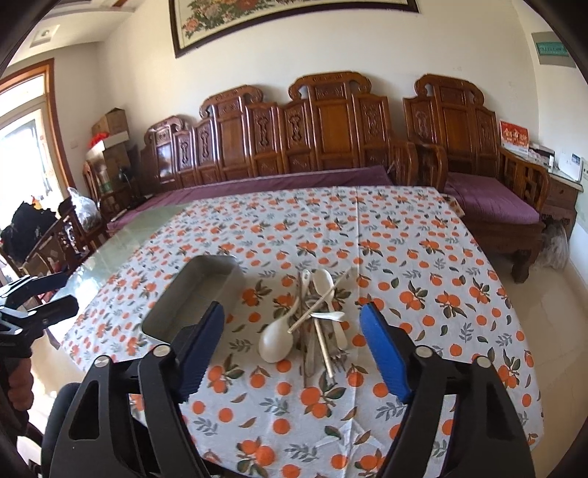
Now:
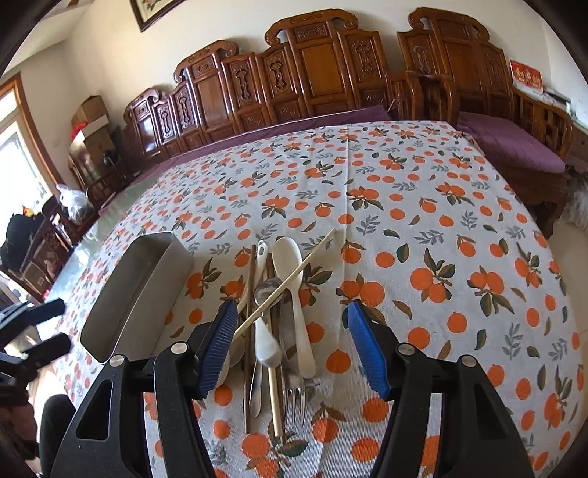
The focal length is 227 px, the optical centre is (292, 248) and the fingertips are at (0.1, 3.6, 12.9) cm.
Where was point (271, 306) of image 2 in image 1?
[316, 309]
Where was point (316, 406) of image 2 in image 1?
[348, 366]
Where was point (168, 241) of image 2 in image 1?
[226, 263]
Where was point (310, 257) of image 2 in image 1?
[337, 283]
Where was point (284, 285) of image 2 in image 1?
[322, 299]
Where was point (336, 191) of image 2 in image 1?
[350, 241]
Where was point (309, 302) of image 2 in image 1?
[338, 309]
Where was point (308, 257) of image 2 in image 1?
[336, 283]
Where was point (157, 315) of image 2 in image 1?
[223, 316]
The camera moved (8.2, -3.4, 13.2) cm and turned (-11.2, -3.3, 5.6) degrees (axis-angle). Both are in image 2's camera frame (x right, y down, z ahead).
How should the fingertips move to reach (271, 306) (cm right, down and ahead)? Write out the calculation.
In image 1: (316, 309)
Lens distortion: small
Corrected for the turn = (316, 309) rotated by (11.2, 3.3, -5.6) degrees = (332, 260)
Disparity in x = 332 − 271 = 61 px
Pixels from centre = 332 − 292 = 40 px
Depth = (focal length × move right − pixels from centre × move ahead) ÷ disparity = (227 × 8.2 − 40 × 13.2) ÷ 61 = (1861.4 − 528) ÷ 61 = 1333.4 ÷ 61 = 21.9 cm
Right of the camera ≈ -2.1 cm
Down from the camera ≈ 5.7 cm
Offset = (right, down, depth) − fingertips = (-2.1, 5.7, 21.9) − (0.1, 3.6, 12.9) = (-2.2, 2.1, 9.0) cm
Between the fingers? no
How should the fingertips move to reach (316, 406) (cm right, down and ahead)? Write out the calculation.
In image 1: (348, 366)
Lens distortion: too large to triangulate
Estimated depth ≈ 14.8 cm
Right of the camera ≈ 1.9 cm
Down from the camera ≈ 12.7 cm
Offset = (right, down, depth) − fingertips = (1.9, 12.7, 14.8) − (0.1, 3.6, 12.9) = (1.8, 9.1, 1.9) cm
Between the fingers? no
